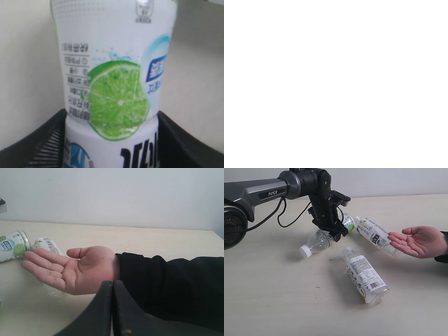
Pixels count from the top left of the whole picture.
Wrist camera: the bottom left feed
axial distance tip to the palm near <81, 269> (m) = 0.14
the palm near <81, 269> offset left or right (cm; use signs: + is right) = -5
